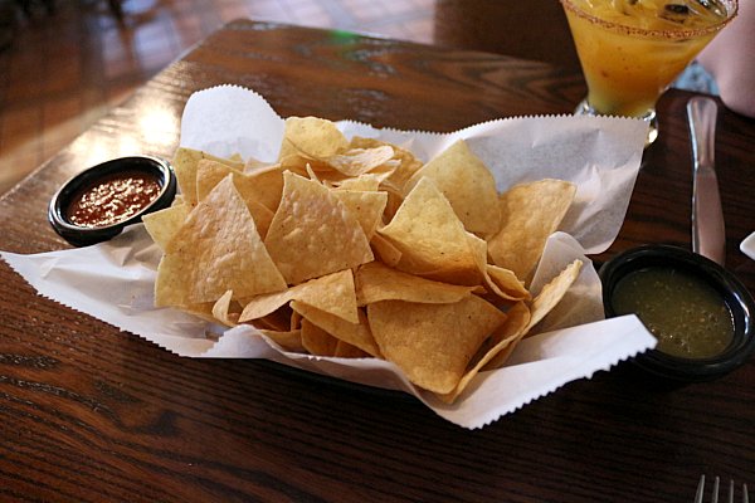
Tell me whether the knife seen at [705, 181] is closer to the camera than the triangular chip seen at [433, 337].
No
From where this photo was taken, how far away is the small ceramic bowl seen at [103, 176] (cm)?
Approximately 51.4 cm.
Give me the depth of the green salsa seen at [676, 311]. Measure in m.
0.430 m, roughly.
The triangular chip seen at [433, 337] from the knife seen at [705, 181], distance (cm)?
Around 23.8 cm, point to point.
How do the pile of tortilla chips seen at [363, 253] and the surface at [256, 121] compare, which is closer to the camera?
It looks like the pile of tortilla chips seen at [363, 253] is nearer.
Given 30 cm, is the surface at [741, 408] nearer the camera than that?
No
